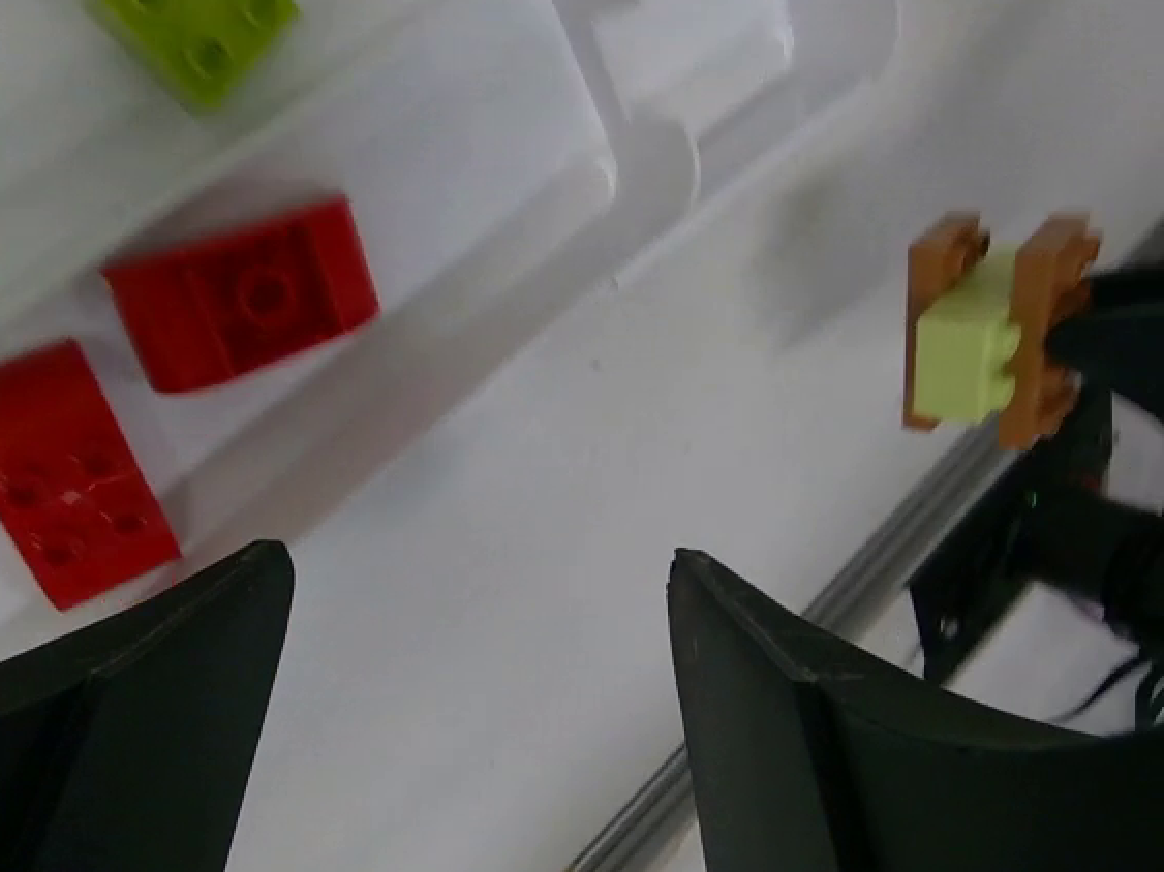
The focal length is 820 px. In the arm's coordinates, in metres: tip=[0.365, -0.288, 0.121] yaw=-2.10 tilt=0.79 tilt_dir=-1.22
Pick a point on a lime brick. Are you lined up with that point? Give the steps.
Lime brick: pixel (968, 337)
Going straight down, the gripper lands at: (291, 443)
Offset right in the image ≈ 0.165 m
Offset up in the image ≈ 0.031 m
Image right, in the arm's axes = (cos(yaw), sin(yaw)) = (cos(-2.10), sin(-2.10)) = (-0.505, -0.863)
Image up, in the arm's axes = (-sin(yaw), cos(yaw)) = (0.863, -0.505)
Move = offset right × image right + offset up × image up = 0.165 × (-0.505, -0.863) + 0.031 × (0.863, -0.505) = (-0.057, -0.158) m
Target = tip + move = (0.365, -0.288) + (-0.057, -0.158) = (0.308, -0.446) m
Distance to move = √((-0.057)² + (-0.158)²) = 0.168 m
Lined up (within 0.02 m)? 0.168 ≥ 0.02, so no
